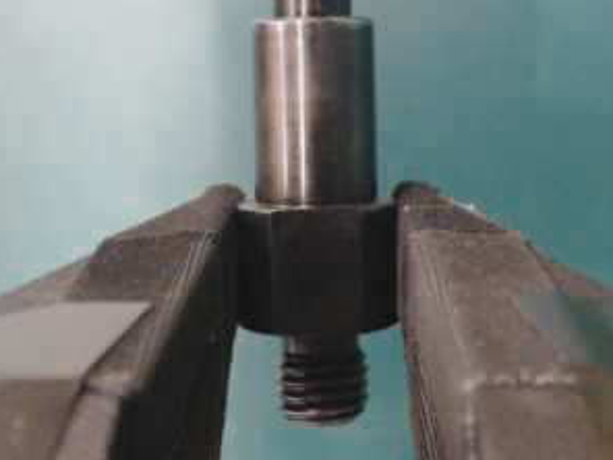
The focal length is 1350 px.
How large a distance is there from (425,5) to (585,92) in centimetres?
3.2

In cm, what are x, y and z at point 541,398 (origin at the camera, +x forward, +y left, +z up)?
(8.1, -1.4, -1.0)

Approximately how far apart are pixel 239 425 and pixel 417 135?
5.7 cm

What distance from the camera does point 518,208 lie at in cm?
22.4

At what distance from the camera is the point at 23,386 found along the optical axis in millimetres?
81

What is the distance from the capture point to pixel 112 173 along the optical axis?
0.232 m

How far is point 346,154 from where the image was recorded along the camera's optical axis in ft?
0.509

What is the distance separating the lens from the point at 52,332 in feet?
0.309

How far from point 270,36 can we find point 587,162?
0.087 meters

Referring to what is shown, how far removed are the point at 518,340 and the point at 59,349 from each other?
3.1 cm

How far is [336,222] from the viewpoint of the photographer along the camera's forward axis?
6.03 inches

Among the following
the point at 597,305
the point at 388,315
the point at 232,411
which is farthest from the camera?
the point at 232,411

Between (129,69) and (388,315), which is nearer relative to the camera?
(388,315)

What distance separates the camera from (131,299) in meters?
0.105

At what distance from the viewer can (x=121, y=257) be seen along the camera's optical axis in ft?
0.389

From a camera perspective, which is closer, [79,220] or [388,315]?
[388,315]

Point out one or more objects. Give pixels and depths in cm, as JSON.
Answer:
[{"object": "shaft", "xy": [315, 110], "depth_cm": 15.4}]

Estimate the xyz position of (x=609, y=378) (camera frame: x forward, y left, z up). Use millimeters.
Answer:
(83, -19, -9)
